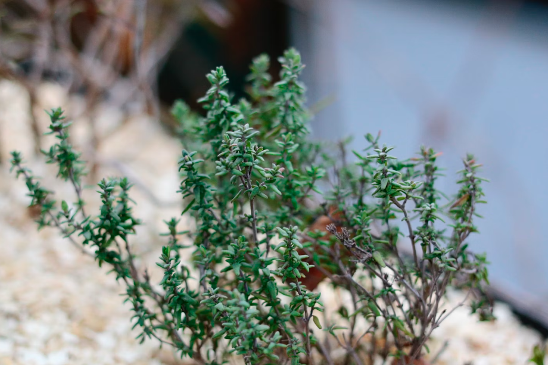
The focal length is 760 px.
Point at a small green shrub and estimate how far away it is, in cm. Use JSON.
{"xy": [282, 251], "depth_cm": 32.7}
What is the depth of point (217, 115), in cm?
31.2
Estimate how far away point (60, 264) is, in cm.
45.5
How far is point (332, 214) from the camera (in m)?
0.35
